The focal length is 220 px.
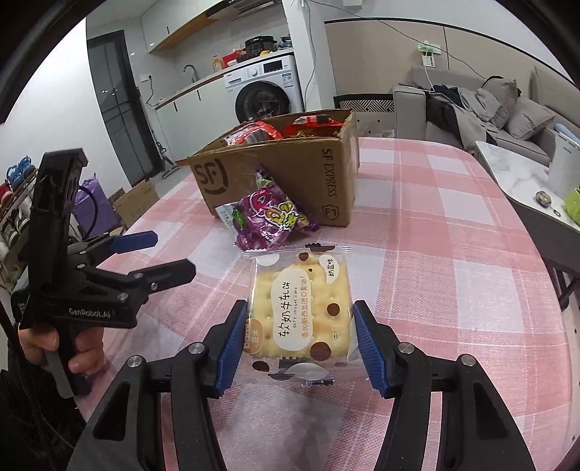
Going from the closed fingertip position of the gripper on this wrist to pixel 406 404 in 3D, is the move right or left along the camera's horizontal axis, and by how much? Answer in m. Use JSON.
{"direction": "right", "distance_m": 0.031}

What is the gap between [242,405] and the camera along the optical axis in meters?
0.14

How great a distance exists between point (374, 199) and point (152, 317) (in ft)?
1.07

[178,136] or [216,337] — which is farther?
[178,136]

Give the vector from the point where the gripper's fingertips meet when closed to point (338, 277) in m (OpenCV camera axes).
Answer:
(0.021, -0.021, 0.003)

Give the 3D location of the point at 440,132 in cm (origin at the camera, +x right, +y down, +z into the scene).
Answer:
(91.9, -77.3, 109.4)

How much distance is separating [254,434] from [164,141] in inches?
136.77

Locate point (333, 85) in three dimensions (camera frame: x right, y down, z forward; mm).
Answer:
(393, -1953, 2084)

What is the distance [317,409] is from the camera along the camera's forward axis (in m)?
0.13

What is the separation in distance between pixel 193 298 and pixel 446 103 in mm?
1666

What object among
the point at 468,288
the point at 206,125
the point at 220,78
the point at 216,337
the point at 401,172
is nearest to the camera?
the point at 216,337

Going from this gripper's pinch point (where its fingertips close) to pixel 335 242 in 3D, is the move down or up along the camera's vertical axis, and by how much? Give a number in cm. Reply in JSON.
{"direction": "up", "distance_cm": 4.6}

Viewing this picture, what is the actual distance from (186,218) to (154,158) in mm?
3042

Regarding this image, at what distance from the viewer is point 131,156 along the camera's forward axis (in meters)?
2.09

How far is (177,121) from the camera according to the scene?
2236 millimetres

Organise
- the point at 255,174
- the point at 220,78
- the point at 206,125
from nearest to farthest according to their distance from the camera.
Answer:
the point at 255,174, the point at 220,78, the point at 206,125

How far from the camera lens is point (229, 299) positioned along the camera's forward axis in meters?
0.21

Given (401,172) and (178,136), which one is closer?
(401,172)

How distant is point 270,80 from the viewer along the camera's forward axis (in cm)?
166.6

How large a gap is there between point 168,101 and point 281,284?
10.595ft

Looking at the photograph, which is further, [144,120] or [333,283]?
[144,120]

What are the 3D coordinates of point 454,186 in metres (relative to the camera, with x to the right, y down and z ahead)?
(0.263, -0.110, 0.302)

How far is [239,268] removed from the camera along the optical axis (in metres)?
0.24

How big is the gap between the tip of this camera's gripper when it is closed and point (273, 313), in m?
0.02

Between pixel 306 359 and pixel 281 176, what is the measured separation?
0.20 meters

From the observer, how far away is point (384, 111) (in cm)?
191.2

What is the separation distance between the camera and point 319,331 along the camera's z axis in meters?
0.11
